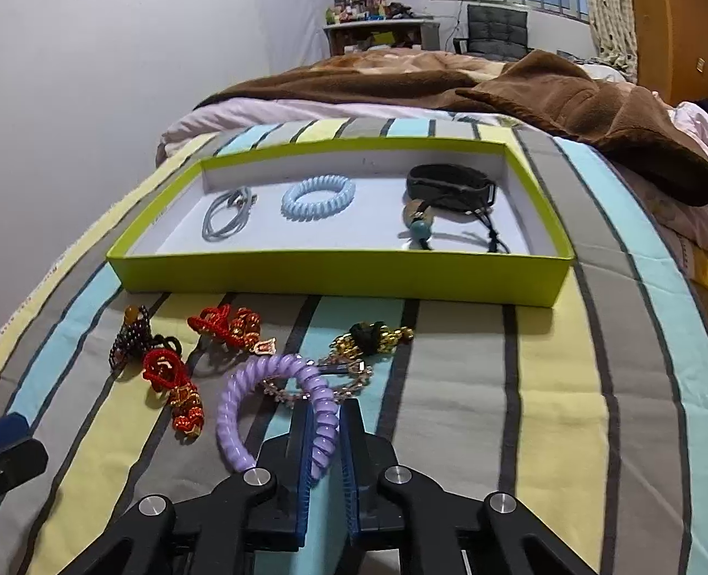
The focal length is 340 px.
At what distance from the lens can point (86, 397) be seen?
143 mm

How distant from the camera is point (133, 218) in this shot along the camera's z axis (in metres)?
0.294

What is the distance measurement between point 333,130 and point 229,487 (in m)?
0.377

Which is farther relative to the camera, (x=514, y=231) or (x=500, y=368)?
(x=514, y=231)

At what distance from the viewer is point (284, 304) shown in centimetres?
17.8

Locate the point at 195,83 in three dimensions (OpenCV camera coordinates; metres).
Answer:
(-0.699, -0.976, 1.246)

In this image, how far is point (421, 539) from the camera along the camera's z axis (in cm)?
5.2

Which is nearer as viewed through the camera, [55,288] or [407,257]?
[407,257]

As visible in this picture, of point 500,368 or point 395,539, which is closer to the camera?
point 395,539

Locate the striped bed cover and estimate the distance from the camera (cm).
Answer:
(480,396), 13.0 cm

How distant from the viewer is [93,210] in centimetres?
100.6

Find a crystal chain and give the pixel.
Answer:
[320, 388]

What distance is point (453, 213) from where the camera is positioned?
22.2 centimetres

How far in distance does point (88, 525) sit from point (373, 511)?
0.457ft

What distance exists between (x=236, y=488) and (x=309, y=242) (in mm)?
165

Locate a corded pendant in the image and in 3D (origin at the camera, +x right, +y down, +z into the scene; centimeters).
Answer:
[420, 229], at (3.9, -3.5, 19.6)

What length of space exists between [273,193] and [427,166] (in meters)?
0.126

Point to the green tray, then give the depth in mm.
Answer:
(342, 275), 166 mm

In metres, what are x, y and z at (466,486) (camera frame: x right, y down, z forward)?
(0.043, 0.071, 0.104)

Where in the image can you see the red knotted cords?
(226,325)

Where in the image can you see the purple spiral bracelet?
(270, 396)

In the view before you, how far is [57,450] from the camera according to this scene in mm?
116

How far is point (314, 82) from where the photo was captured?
677 millimetres
